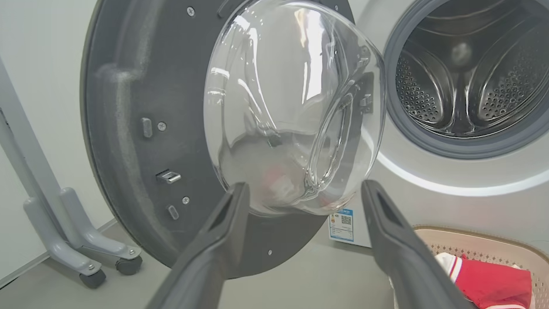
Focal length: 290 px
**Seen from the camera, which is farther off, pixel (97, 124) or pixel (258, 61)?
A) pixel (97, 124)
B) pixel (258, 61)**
B

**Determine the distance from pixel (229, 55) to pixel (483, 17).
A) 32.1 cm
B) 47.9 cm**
B

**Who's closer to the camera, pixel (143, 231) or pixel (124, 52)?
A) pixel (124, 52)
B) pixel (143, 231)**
A

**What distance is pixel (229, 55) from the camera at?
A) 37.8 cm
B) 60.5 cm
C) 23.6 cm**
C

